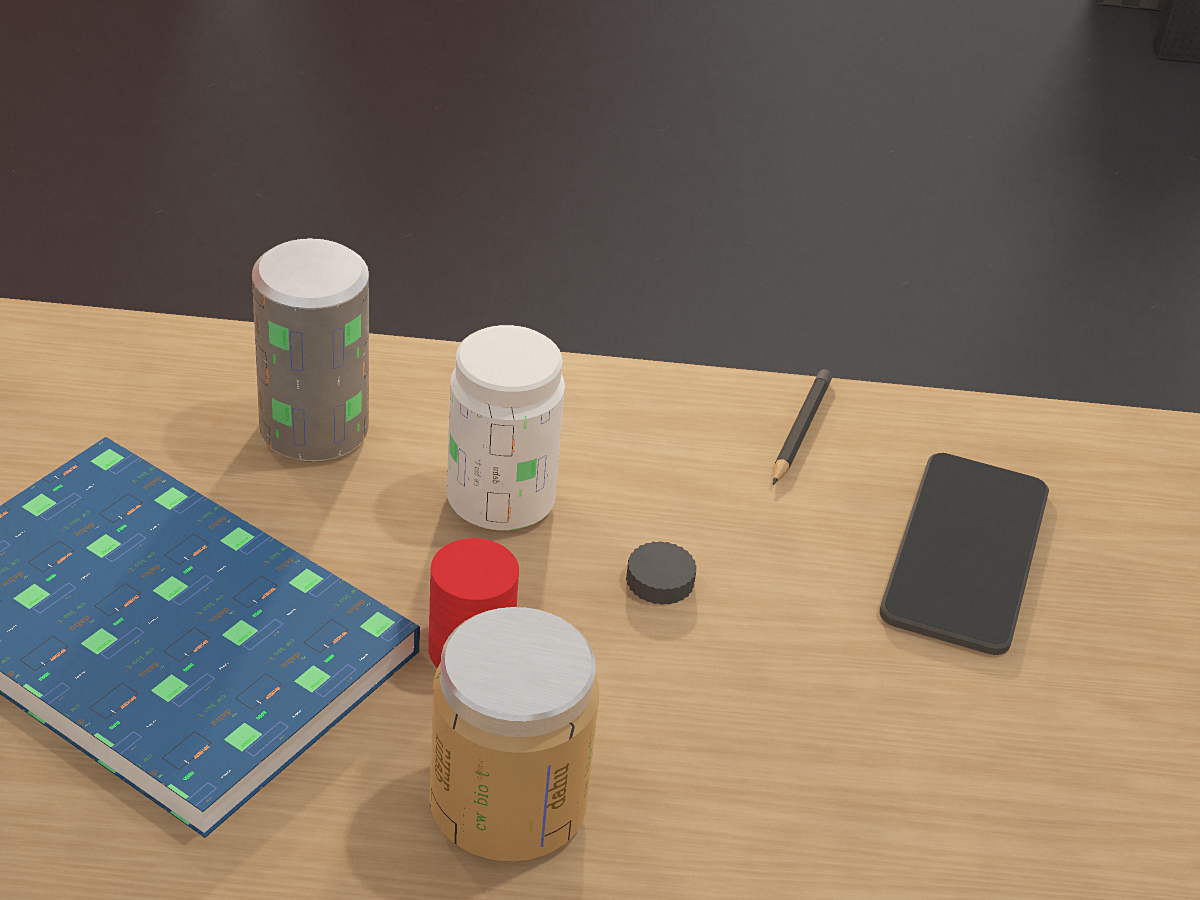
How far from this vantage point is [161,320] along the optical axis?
1266 millimetres

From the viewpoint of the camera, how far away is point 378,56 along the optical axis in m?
3.27

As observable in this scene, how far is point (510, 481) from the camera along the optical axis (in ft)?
3.63

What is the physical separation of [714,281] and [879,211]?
1.119 feet

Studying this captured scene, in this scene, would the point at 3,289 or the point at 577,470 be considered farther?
the point at 3,289

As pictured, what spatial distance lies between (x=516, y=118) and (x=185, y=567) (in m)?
2.17

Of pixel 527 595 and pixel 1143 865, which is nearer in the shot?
pixel 1143 865

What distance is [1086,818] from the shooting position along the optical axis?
1010 mm

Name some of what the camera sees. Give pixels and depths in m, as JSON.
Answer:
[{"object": "cap", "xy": [661, 572], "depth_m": 1.106}, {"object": "phone", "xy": [966, 554], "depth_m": 1.143}]

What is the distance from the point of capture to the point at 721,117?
3.20 meters

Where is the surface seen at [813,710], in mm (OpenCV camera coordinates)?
(115, 140, 1052)

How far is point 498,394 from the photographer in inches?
42.12

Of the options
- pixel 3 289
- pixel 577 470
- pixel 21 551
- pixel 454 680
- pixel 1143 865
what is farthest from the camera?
pixel 3 289

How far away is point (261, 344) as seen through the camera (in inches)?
44.38

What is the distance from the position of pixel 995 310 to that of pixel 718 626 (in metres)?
1.85

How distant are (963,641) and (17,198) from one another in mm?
2127

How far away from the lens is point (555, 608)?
1.09 metres

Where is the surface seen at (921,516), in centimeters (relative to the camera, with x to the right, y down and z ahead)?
(19.2, 4.0, 116.6)
